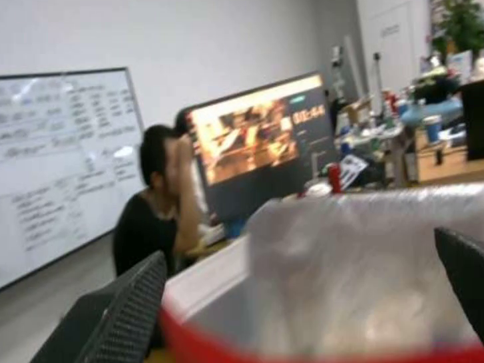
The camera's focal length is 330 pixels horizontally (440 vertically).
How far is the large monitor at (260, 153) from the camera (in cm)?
145.9
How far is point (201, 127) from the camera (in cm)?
131.4
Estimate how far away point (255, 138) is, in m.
1.39
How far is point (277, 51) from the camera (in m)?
4.80
